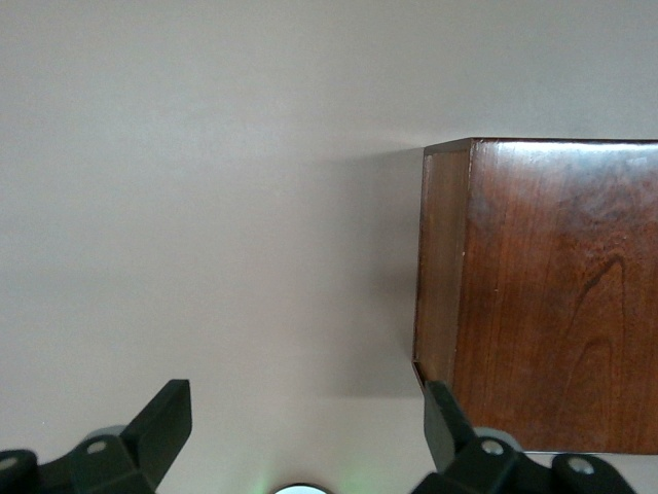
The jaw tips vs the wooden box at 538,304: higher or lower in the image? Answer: lower
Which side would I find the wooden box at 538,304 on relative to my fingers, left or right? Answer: right
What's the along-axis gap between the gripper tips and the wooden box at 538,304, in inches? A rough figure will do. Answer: 10 inches
